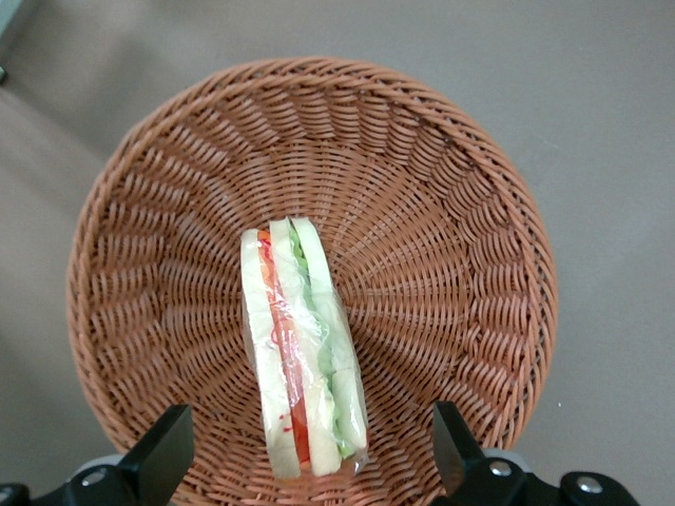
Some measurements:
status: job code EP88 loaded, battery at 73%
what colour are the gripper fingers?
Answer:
Black
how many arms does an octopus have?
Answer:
Eight
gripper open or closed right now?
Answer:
Open
Does the basket near (443,200) lie beyond 54 cm of the camera?
Answer:
no
Less than 50 cm between the lens and the point at (278,390)?
Answer:
yes
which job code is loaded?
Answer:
The loaded job code is EP88.
From the camera's point of view, which is nearer: the point at (303,412) or the point at (522,78)?
Answer:
point at (303,412)
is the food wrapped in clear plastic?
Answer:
Yes, it is.
What depth does the camera see the sandwich near (301,348) at, in cm?
Answer:
20.2
